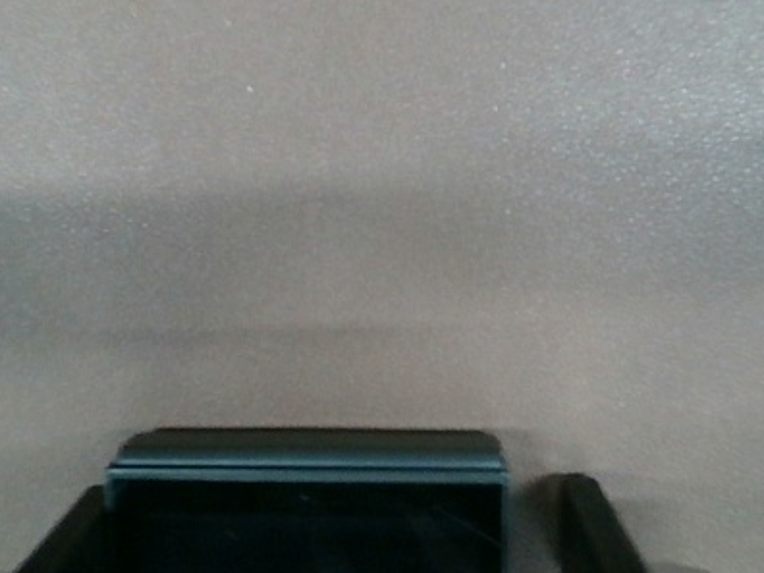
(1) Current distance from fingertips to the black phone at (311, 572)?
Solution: Around 34 mm.
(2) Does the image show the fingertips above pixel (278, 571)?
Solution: Yes.
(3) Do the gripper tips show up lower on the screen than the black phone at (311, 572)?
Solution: No.
